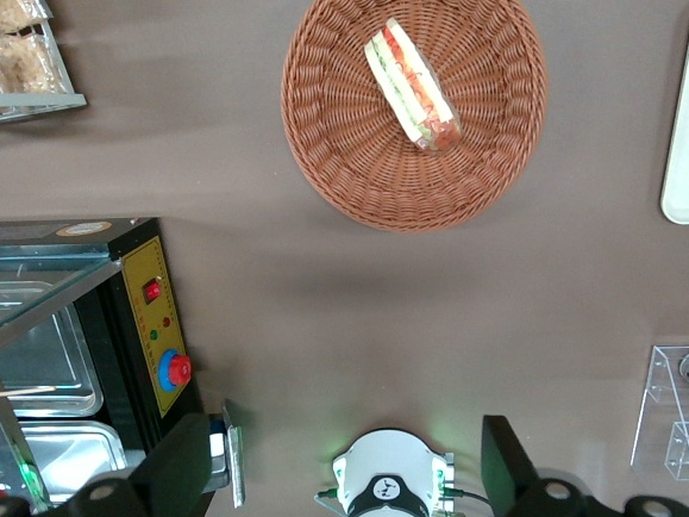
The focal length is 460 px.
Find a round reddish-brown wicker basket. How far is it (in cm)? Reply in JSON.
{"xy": [345, 161], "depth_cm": 57.8}
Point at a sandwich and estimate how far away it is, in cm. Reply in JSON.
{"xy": [411, 83], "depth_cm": 46.3}
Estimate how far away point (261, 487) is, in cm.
81.1
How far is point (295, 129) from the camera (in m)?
0.527
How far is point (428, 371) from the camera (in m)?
0.706
